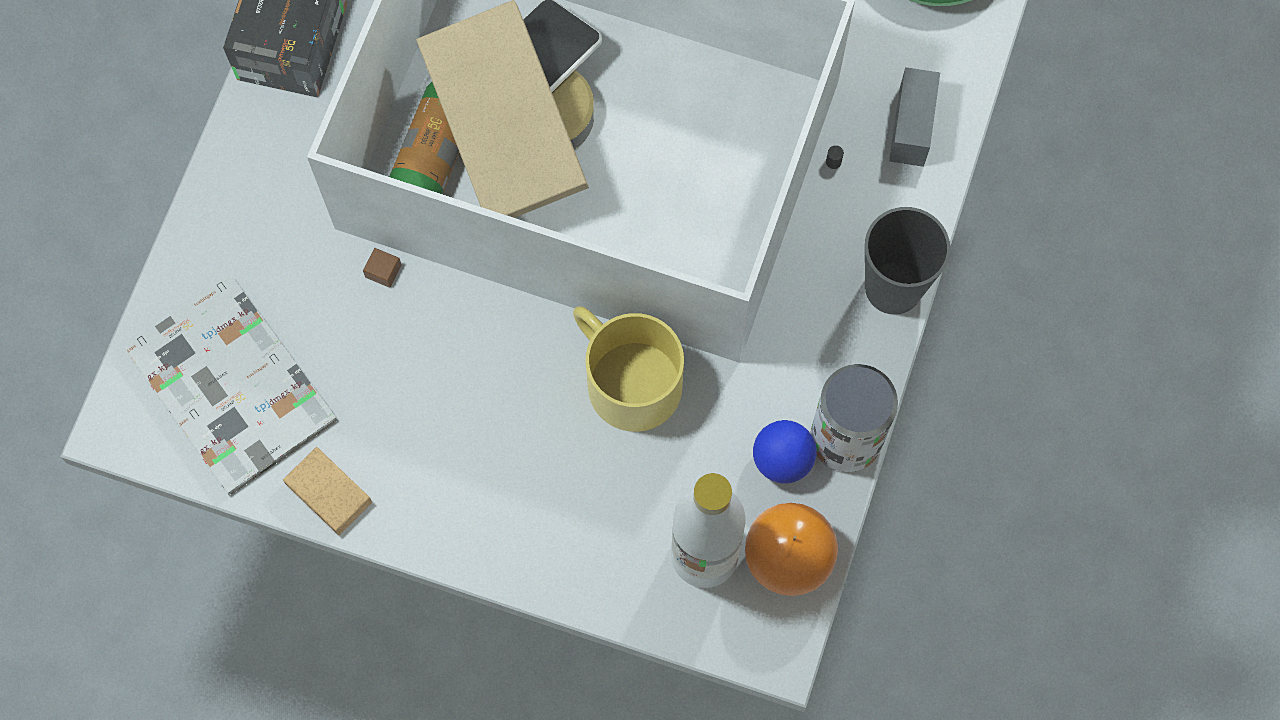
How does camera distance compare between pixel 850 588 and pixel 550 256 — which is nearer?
pixel 550 256

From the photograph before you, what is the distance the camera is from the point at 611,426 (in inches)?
73.91

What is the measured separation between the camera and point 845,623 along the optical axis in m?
2.608

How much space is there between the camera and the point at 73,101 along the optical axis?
111.42 inches

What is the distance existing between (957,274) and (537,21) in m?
0.980

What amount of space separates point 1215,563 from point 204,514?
1.295 metres

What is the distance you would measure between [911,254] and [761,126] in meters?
0.195

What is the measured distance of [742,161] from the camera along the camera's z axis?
195.4 cm

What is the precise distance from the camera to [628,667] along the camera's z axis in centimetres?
259.1

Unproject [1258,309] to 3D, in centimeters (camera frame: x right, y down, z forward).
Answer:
(81.9, -6.7, 273.5)

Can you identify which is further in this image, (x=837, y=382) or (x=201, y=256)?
(x=201, y=256)

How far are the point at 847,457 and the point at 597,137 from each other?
15.74 inches

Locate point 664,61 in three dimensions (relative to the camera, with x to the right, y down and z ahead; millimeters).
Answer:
(24, -287, 1985)

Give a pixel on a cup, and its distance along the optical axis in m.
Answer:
(903, 258), 1.910 m

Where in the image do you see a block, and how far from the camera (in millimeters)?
(914, 117), 1921 millimeters

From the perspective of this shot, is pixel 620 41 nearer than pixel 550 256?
No

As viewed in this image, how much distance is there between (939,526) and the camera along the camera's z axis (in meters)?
2.646

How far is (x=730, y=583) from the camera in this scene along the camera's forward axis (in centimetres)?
183.3

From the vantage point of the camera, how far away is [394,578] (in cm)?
262.7
